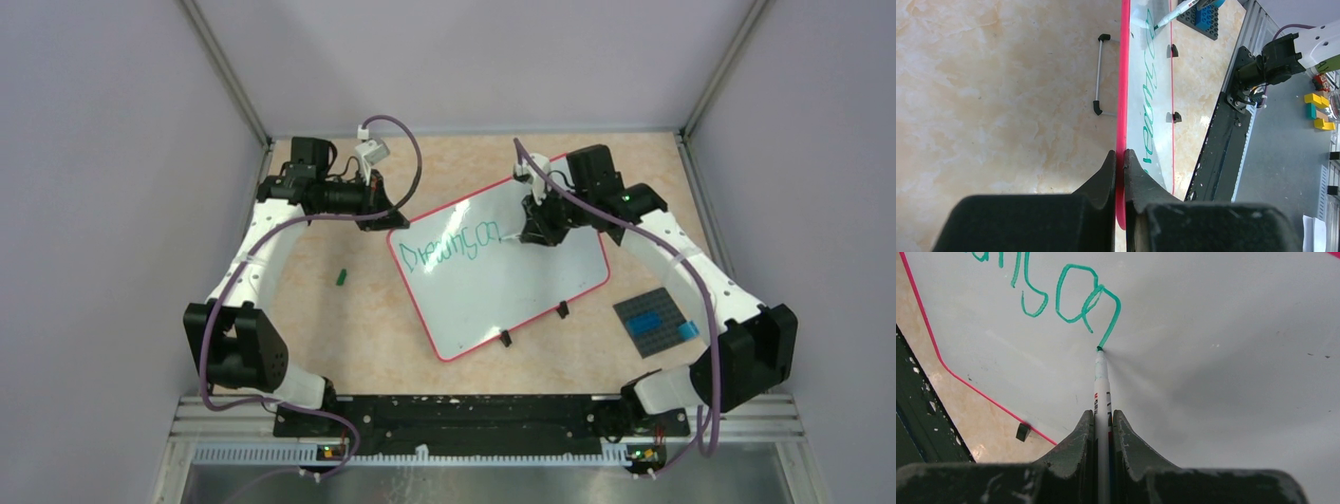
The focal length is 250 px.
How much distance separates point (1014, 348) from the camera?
239 millimetres

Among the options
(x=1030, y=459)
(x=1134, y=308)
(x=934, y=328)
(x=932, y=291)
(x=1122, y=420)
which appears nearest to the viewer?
(x=1122, y=420)

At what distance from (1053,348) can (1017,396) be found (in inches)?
4.48

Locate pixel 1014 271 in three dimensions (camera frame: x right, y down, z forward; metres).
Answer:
(-0.077, -0.079, 0.184)

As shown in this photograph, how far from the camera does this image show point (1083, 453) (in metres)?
0.080

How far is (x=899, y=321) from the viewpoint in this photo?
0.376m

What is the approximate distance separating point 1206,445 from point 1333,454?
76 mm

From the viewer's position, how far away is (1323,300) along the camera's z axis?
0.364ft

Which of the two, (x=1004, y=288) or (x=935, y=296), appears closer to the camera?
(x=1004, y=288)

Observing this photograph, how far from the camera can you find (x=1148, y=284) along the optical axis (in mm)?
142

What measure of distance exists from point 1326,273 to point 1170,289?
67 mm

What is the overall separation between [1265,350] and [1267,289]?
3.3 cm

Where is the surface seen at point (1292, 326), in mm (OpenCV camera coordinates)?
(85, -25, 123)

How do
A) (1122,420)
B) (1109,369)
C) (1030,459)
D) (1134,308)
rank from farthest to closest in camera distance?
(1030,459), (1109,369), (1134,308), (1122,420)

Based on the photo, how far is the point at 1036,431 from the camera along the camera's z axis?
0.325 meters

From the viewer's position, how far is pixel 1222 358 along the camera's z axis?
0.149 metres

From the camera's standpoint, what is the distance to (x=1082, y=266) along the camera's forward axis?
15.6cm

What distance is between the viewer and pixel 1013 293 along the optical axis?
0.646 feet

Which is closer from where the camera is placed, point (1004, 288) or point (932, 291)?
point (1004, 288)

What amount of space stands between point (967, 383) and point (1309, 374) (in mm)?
369

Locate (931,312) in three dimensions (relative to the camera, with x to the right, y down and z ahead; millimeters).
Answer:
(-195, -68, 256)

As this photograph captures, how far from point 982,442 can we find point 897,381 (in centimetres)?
16.5

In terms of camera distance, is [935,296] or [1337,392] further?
[935,296]
